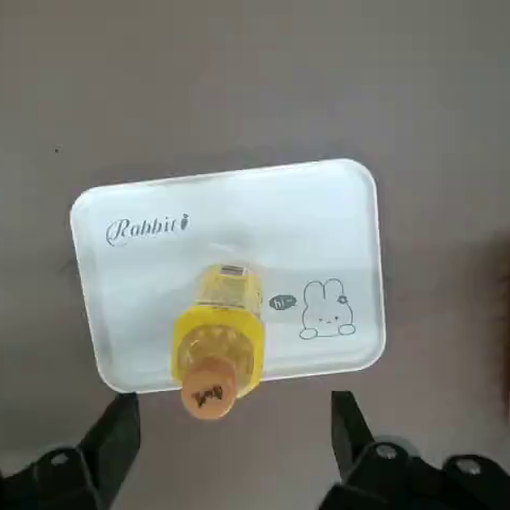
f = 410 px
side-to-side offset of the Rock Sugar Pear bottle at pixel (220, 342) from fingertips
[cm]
Left 1.6 cm.
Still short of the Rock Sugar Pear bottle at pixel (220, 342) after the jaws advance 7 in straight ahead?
No.
